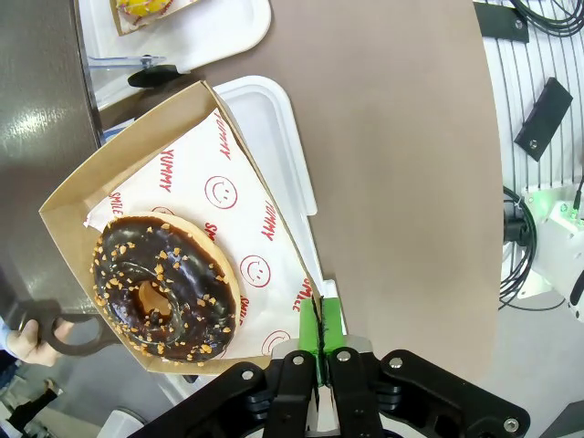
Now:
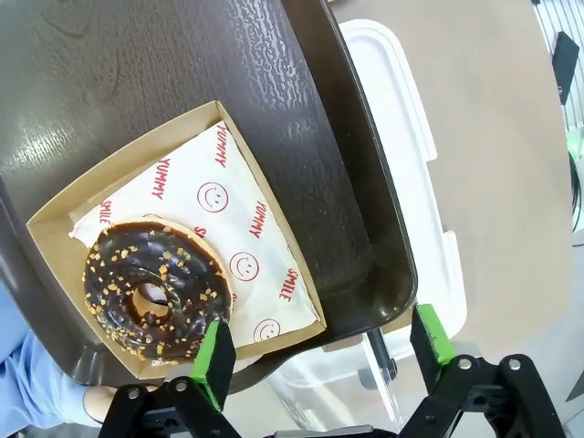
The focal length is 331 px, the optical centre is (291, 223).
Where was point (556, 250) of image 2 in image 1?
[471, 319]
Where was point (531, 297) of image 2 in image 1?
[437, 356]
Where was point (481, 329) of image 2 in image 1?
hidden
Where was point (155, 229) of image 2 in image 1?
moved
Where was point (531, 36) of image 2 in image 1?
[472, 89]
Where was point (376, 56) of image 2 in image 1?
[267, 110]
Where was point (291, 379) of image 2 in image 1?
hidden
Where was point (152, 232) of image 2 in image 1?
moved
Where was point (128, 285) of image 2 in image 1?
moved
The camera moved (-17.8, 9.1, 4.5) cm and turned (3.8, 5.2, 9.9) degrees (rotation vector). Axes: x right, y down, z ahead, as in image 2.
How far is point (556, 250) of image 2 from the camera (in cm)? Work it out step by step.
In image 1: (471, 319)
Lens distortion: too large to triangulate
Estimated depth ≈ 43.4 cm
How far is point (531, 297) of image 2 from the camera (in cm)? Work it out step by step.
In image 1: (437, 356)
Lens distortion: too large to triangulate
Estimated depth ≈ 46.4 cm
